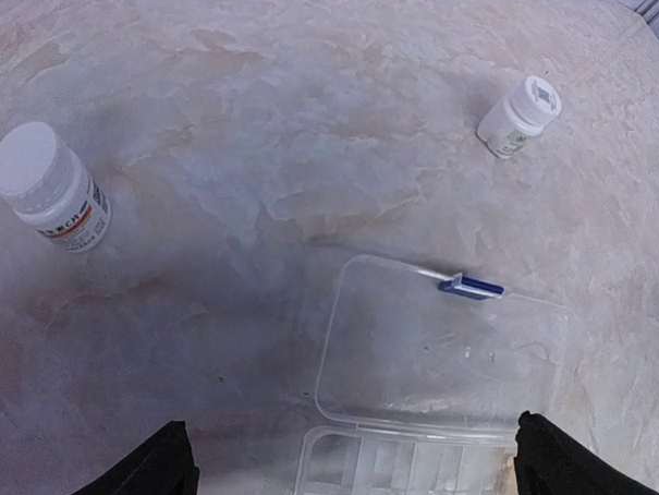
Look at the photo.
Are the fingers to the right of the white cap at 536,103? nope
Is the white bottle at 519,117 situated farther than 3 inches from the tips of the gripper's fingers, straight-line? yep
